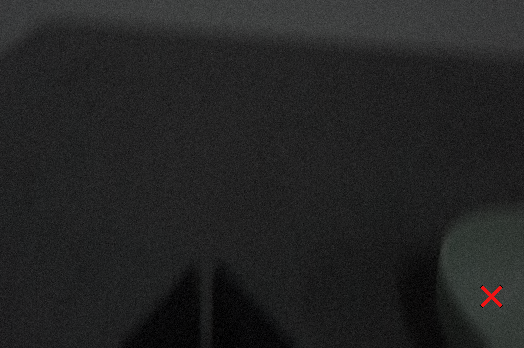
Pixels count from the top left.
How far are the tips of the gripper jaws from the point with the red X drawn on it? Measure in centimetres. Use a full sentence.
The gap between the jaw tips and the point with the red X drawn on it is about 22.1 cm.

